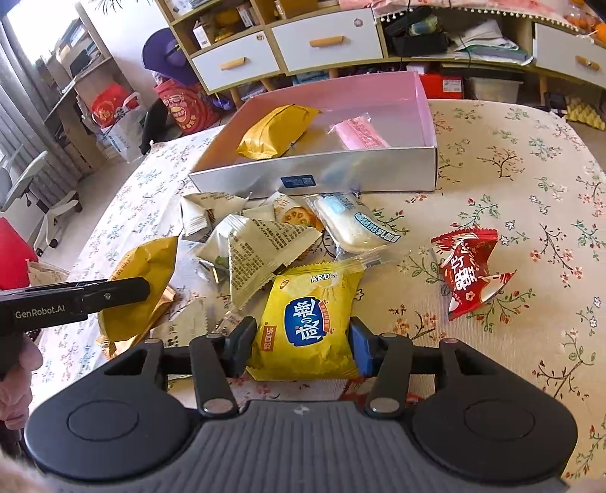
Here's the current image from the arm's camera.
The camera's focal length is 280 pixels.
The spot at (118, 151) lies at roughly 1.43 m from the camera.
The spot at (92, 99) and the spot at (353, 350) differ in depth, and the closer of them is the spot at (353, 350).
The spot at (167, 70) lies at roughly 0.98 m from the camera.
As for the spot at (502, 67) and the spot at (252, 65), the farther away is the spot at (252, 65).
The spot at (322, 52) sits 0.81 m from the camera.
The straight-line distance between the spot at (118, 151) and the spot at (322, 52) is 1.39 m.
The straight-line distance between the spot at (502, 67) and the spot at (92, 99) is 2.14 m.
